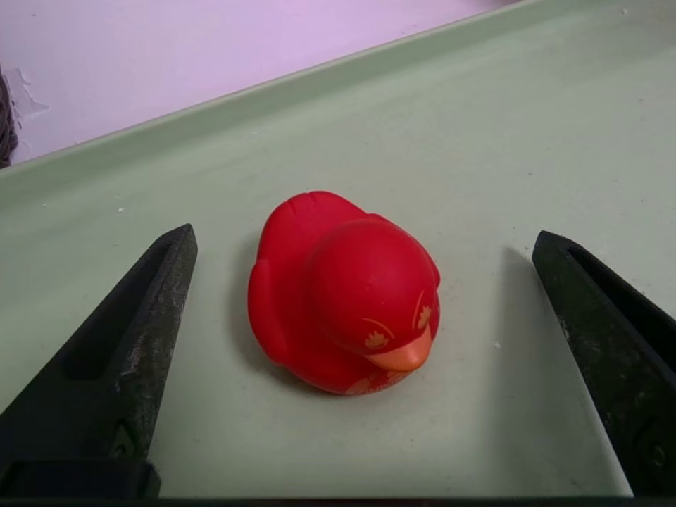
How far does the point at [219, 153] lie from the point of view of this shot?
Around 15.3 centimetres.

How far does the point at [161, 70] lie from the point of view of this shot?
Around 18.1 centimetres.

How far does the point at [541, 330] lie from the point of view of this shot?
Around 12.1 centimetres.

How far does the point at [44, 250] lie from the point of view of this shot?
Around 13.2 centimetres.

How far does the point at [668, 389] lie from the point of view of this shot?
Around 7.3 centimetres.

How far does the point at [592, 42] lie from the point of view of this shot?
Around 19.2 centimetres.

